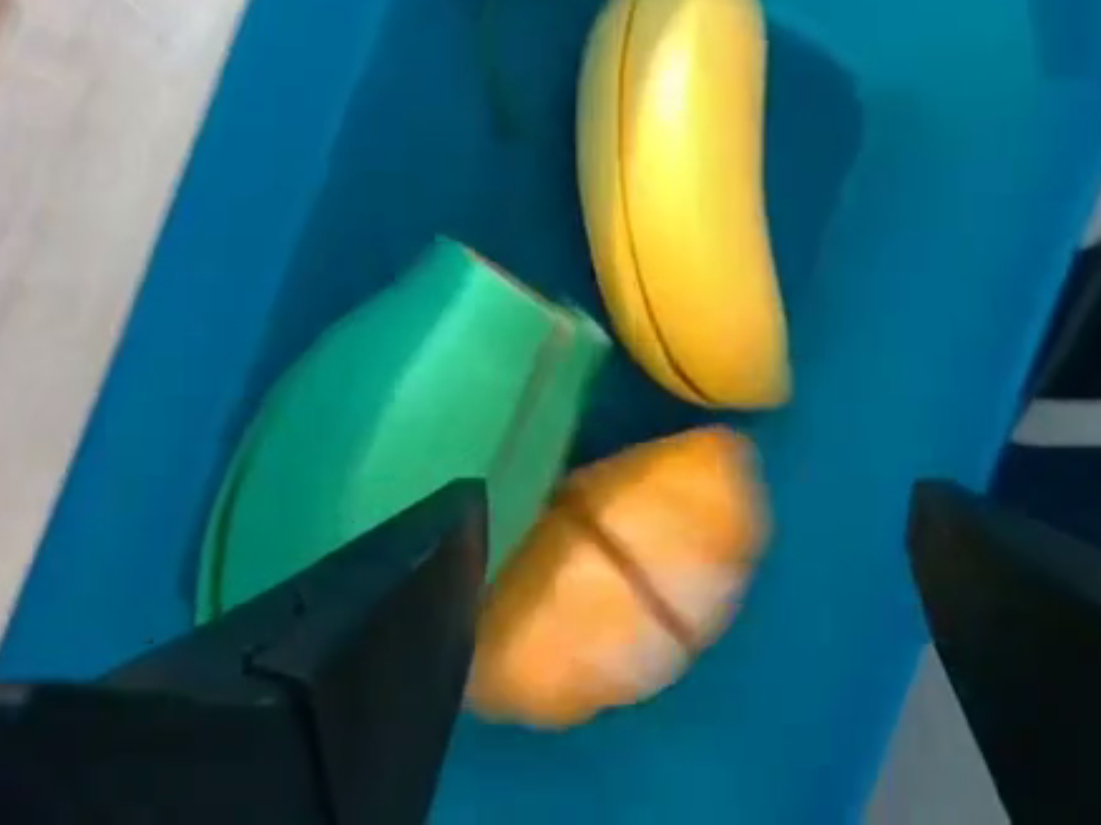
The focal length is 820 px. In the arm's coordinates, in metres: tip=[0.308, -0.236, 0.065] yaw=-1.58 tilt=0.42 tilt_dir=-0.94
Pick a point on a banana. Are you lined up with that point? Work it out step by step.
Banana: pixel (672, 69)
Where the gripper would land: (602, 451)
Offset right in the picture ≈ 0.009 m
Offset up in the picture ≈ 0.070 m
Picture right, in the arm's axes = (cos(yaw), sin(yaw)) = (cos(-1.58), sin(-1.58)) = (-0.009, -1.000)
Picture up, in the arm's axes = (-sin(yaw), cos(yaw)) = (1.000, -0.009)
Move = offset right · picture right + offset up · picture up = 0.009 · (-0.009, -1.000) + 0.070 · (1.000, -0.009) = (0.070, -0.010) m
Goal = tip + move = (0.308, -0.236) + (0.070, -0.010) = (0.378, -0.246) m
Length of the move = √(0.070² + (-0.010)²) = 0.071 m
Lined up (within 0.02 m)? 0.071 ≥ 0.02, so no
